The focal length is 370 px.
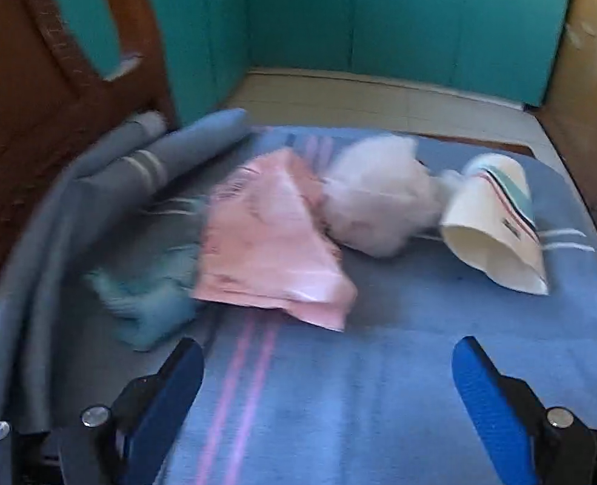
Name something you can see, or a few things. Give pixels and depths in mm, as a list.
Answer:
- paper cup [499, 230]: 191 mm
- pale plastic ball [381, 197]: 208 mm
- blue cloth [342, 400]: 179 mm
- pink wrapper [275, 249]: 206 mm
- teal wad [148, 297]: 196 mm

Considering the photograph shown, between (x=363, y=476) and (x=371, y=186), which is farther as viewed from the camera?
(x=371, y=186)

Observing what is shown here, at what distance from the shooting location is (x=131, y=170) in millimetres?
246

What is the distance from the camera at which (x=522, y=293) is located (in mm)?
213

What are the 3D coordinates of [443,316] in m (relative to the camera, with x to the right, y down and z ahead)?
(0.087, 0.045, 0.209)

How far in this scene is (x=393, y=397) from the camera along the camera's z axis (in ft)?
0.58

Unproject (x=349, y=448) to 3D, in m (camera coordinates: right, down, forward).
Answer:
(0.023, 0.101, 0.161)

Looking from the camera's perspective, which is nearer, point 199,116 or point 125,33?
point 125,33

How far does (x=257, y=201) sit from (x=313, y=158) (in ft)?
0.39

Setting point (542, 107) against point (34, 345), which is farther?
point (542, 107)

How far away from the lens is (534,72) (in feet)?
3.92

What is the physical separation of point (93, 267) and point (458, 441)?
25.6cm

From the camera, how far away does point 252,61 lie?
1.47 m

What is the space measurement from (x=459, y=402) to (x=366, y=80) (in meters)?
1.50

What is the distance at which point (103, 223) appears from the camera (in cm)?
23.4

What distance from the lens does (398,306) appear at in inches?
8.52

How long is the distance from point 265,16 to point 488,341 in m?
1.49

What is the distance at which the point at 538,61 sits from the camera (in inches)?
45.38
